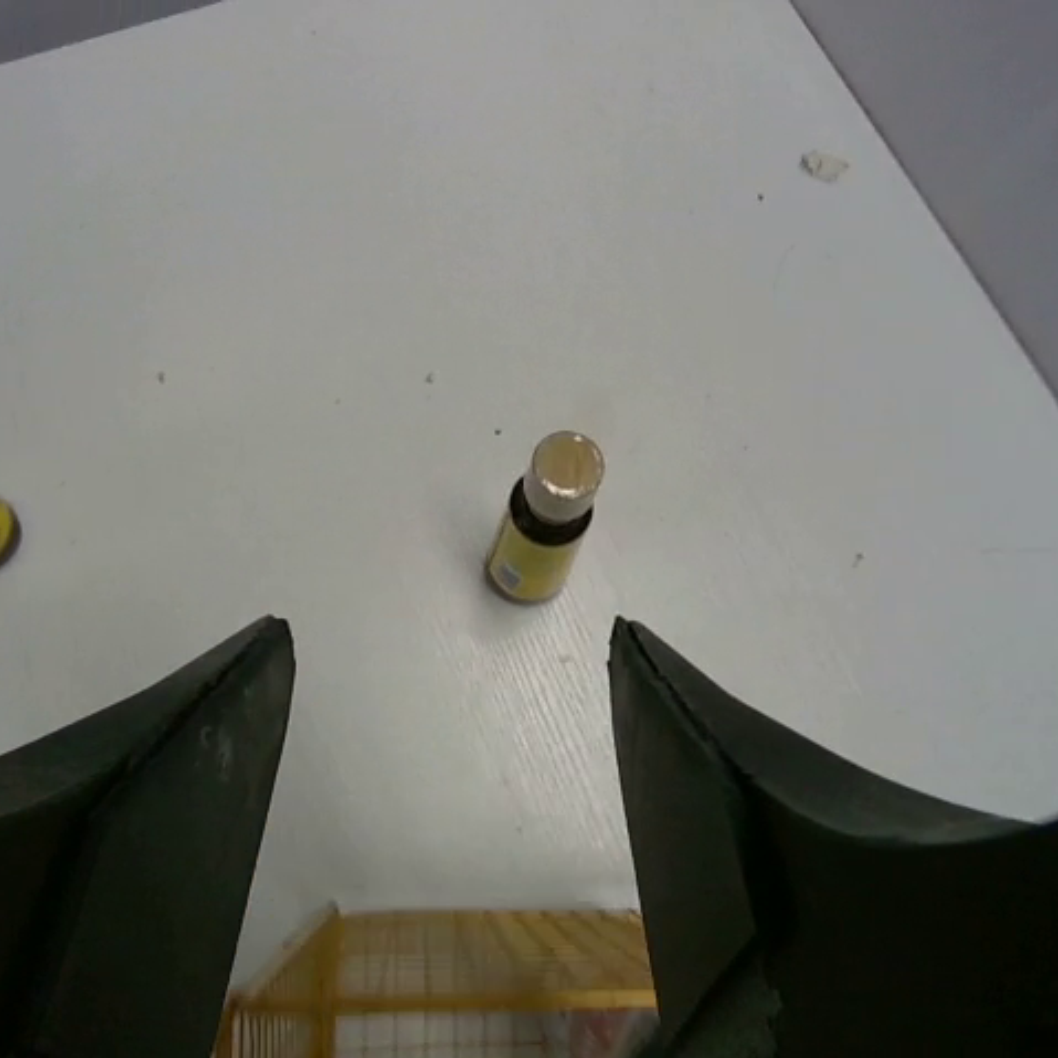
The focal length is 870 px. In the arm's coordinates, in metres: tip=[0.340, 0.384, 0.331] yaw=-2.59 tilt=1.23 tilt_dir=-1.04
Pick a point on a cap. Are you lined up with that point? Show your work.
Cap: pixel (566, 462)
Where the gripper would land if lowered straight down: (425, 777)
Error right in the image ≈ 0.048 m
Error up in the image ≈ 0.104 m
Image right, in the arm's axes = (cos(yaw), sin(yaw)) = (cos(-2.59), sin(-2.59)) = (-0.852, -0.524)
Image up, in the arm's axes = (-sin(yaw), cos(yaw)) = (0.524, -0.852)
Move = error right × image right + error up × image up = 0.048 × (-0.852, -0.524) + 0.104 × (0.524, -0.852) = (0.014, -0.114) m
New position = tip + move = (0.340, 0.384) + (0.014, -0.114) = (0.354, 0.270) m
Distance to move = √(0.014² + (-0.114)²) = 0.115 m
Lined up (within 0.02 m)? 0.115 ≥ 0.02, so no
